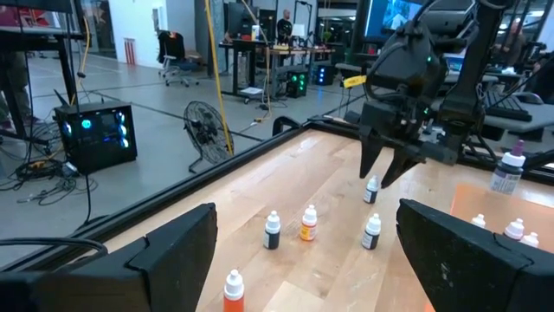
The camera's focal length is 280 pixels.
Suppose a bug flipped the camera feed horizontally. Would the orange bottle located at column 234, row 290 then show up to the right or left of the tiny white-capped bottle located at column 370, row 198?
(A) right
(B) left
(A)

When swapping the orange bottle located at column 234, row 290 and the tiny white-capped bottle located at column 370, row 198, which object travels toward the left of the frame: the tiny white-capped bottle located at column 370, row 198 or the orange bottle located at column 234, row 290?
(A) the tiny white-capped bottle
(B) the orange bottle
(A)

